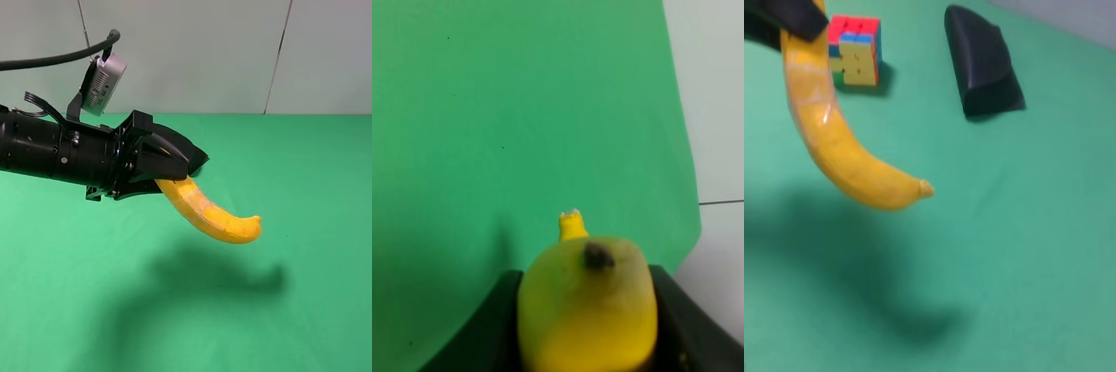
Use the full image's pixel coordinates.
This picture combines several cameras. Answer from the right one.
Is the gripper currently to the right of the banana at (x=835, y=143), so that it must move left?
Yes
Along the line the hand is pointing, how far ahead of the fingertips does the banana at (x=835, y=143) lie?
About 23.4 centimeters
